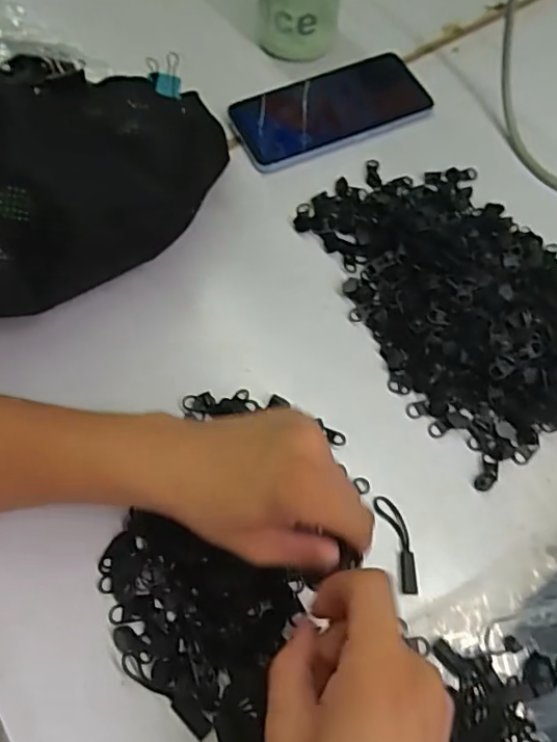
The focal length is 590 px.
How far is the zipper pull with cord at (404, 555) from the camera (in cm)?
35.2
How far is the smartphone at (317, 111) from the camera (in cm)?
48.4
